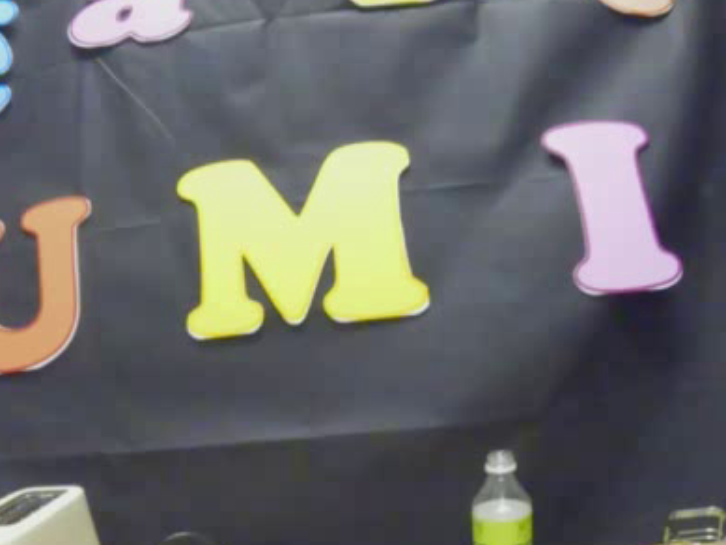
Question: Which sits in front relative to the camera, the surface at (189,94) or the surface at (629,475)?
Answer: The surface at (629,475).

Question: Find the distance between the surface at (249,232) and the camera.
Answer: 90.8 centimetres.

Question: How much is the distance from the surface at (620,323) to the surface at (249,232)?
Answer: 57.5 centimetres.

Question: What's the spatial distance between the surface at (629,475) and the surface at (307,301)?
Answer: 57.2 centimetres.

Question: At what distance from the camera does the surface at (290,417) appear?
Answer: 85.3 centimetres.

